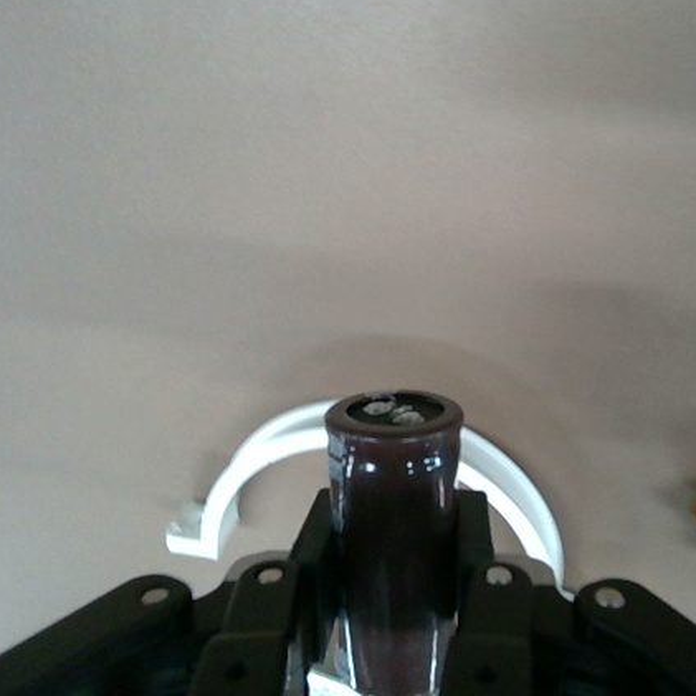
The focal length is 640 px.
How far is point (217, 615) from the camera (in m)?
0.113
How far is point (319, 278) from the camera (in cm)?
25.3
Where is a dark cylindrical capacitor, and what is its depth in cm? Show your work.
Pixel: (392, 440)
Endpoints: (339, 543), (453, 543)
Span in pixels = 453 - 339 = 114 px
Physical span ~ 2.4 cm
Distance from the camera = focal length * physical span / span in pixels = 640 * 2.4 / 114 = 13.5 cm
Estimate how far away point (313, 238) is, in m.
0.247
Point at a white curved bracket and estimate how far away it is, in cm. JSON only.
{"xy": [488, 471], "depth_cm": 25.5}
